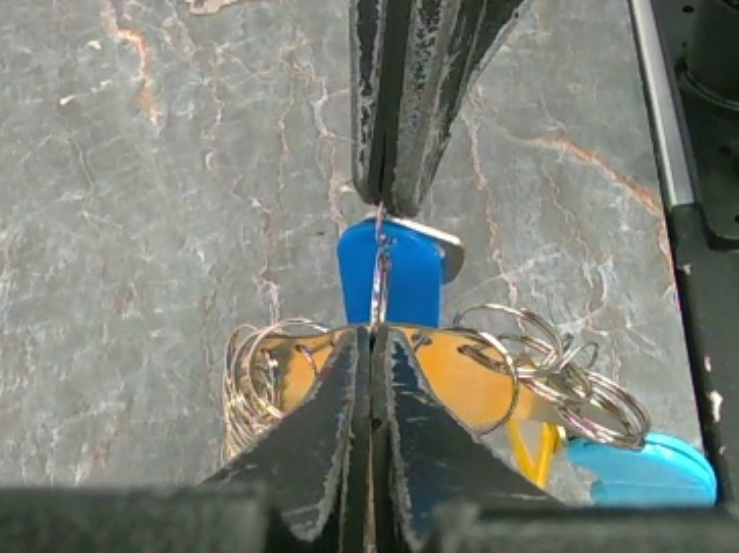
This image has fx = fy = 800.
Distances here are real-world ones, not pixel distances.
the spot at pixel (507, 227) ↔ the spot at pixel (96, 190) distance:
0.214 meters
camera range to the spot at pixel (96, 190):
0.420 meters
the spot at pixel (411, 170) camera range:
0.139 meters
